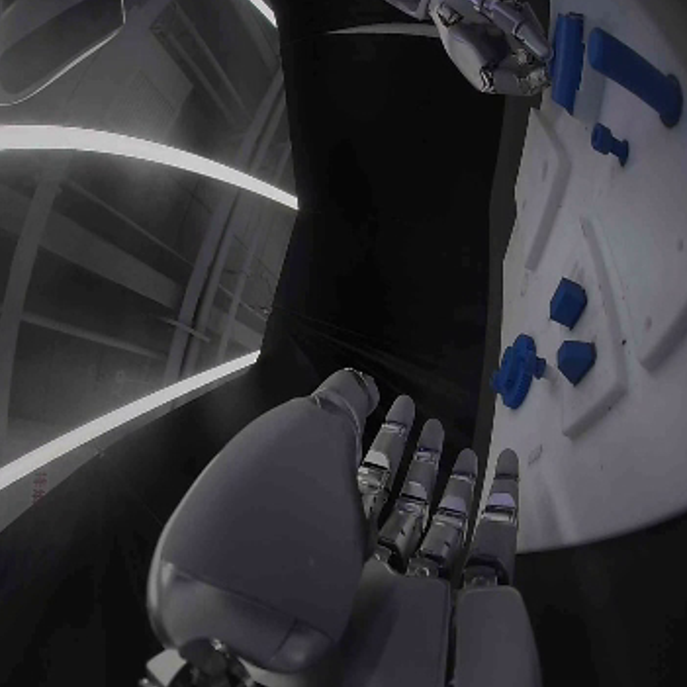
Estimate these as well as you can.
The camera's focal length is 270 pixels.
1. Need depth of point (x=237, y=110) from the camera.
2248 millimetres, roughly.
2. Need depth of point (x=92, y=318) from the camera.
1418 millimetres, roughly.
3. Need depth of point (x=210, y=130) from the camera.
2049 millimetres, roughly.
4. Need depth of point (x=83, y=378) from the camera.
1450 millimetres, roughly.
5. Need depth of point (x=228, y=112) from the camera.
2168 millimetres, roughly.
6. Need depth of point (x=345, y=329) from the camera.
1329 millimetres, roughly.
